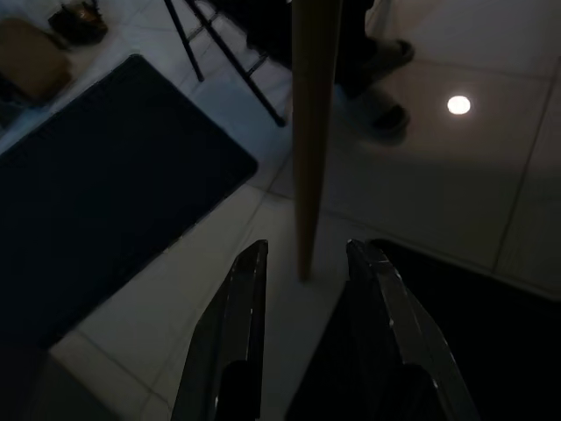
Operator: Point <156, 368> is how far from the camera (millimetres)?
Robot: 867 mm
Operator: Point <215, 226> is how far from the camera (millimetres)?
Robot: 992 mm
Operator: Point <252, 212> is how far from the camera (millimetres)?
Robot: 977 mm
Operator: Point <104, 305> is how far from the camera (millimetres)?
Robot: 981 mm
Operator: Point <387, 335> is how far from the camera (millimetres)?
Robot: 72 mm
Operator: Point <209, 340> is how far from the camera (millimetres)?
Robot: 71 mm
